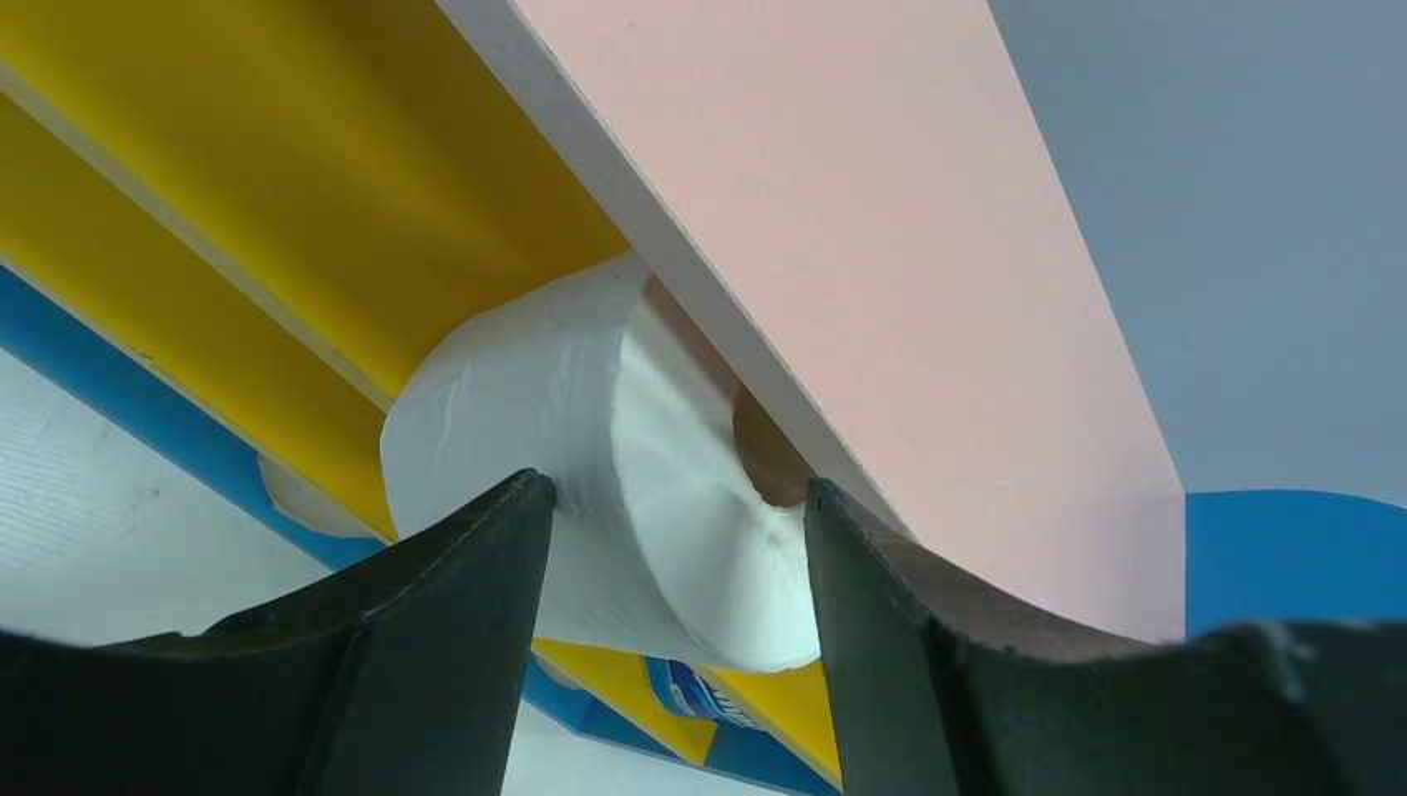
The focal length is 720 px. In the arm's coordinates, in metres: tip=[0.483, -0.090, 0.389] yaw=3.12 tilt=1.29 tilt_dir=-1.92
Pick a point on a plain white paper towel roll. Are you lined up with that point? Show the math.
Plain white paper towel roll: at (578, 388)
Spot straight below the gripper: (673, 488)
Offset right in the image ≈ -0.018 m
Offset up in the image ≈ 0.020 m
Image right, in the arm's axes = (cos(yaw), sin(yaw)) = (cos(3.12), sin(3.12)) = (-1.000, 0.022)
Image up, in the arm's axes = (-sin(yaw), cos(yaw)) = (-0.022, -1.000)
Move = offset right × image right + offset up × image up = -0.018 × (-1.000, 0.022) + 0.020 × (-0.022, -1.000) = (0.018, -0.020) m
Target = tip + move = (0.483, -0.090) + (0.018, -0.020) = (0.501, -0.110) m
Length of the move = √(0.018² + (-0.020)²) = 0.027 m
Lined up (within 0.02 m)? 0.027 ≥ 0.02, so no
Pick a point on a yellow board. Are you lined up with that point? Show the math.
Yellow board: at (309, 120)
Spot straight below the gripper: (673, 488)
Offset right in the image ≈ -0.053 m
Offset up in the image ≈ 0.108 m
Image right, in the arm's axes = (cos(yaw), sin(yaw)) = (cos(3.12), sin(3.12)) = (-1.000, 0.022)
Image up, in the arm's axes = (-sin(yaw), cos(yaw)) = (-0.022, -1.000)
Move = offset right × image right + offset up × image up = -0.053 × (-1.000, 0.022) + 0.108 × (-0.022, -1.000) = (0.051, -0.109) m
Target = tip + move = (0.483, -0.090) + (0.051, -0.109) = (0.534, -0.199) m
Length of the move = √(0.051² + (-0.109)²) = 0.120 m
Lined up (within 0.02 m)? 0.120 ≥ 0.02, so no
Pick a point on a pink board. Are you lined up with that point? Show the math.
Pink board: at (803, 148)
Spot straight below the gripper: (673, 488)
Offset right in the image ≈ 0.002 m
Offset up in the image ≈ 0.067 m
Image right, in the arm's axes = (cos(yaw), sin(yaw)) = (cos(3.12), sin(3.12)) = (-1.000, 0.022)
Image up, in the arm's axes = (-sin(yaw), cos(yaw)) = (-0.022, -1.000)
Move = offset right × image right + offset up × image up = 0.002 × (-1.000, 0.022) + 0.067 × (-0.022, -1.000) = (-0.003, -0.067) m
Target = tip + move = (0.483, -0.090) + (-0.003, -0.067) = (0.480, -0.157) m
Length of the move = √((-0.003)² + (-0.067)²) = 0.067 m
Lined up (within 0.02 m)? 0.067 ≥ 0.02, so no
